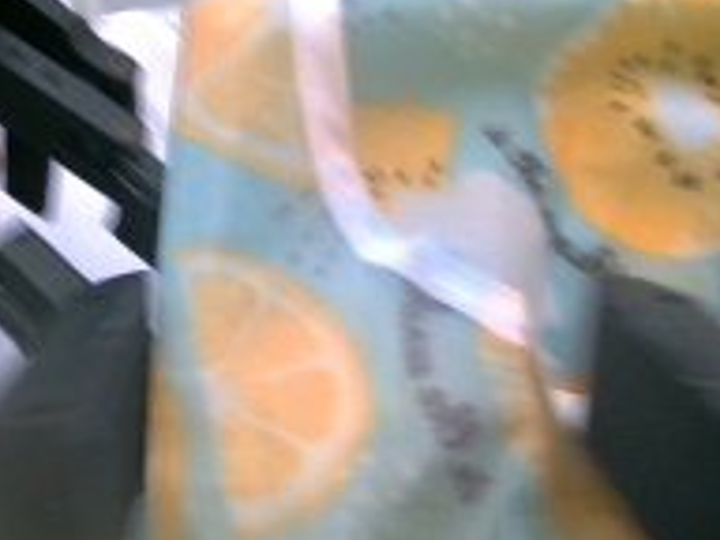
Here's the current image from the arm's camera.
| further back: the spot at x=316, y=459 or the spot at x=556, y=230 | the spot at x=556, y=230 |
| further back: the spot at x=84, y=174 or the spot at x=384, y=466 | the spot at x=84, y=174 |
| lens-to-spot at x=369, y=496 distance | 81 millimeters |
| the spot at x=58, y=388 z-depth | 74 millimeters |
